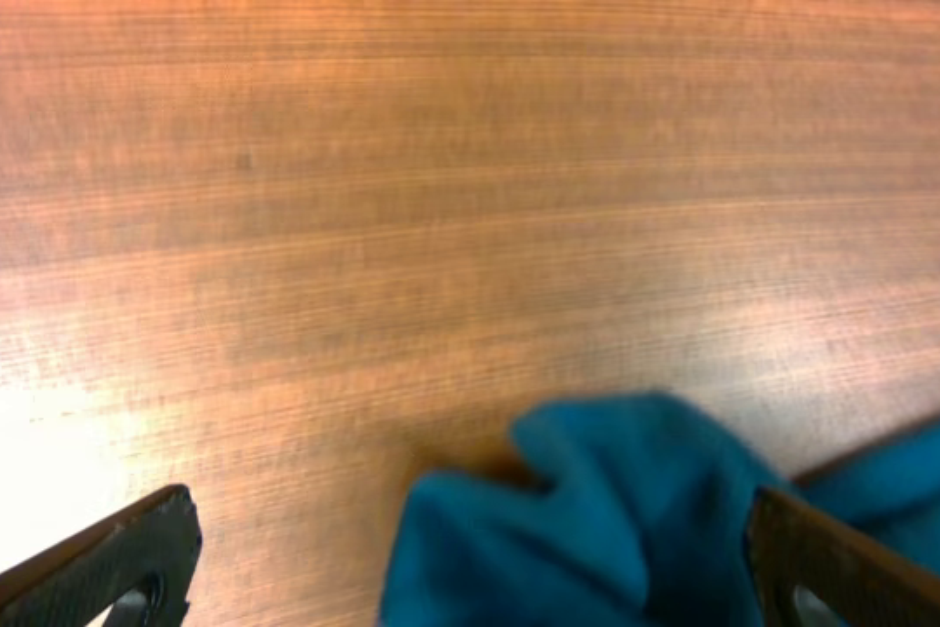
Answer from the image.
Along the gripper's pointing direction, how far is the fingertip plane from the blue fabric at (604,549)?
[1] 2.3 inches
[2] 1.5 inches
1
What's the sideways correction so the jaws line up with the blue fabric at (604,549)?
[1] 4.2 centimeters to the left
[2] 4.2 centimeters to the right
2
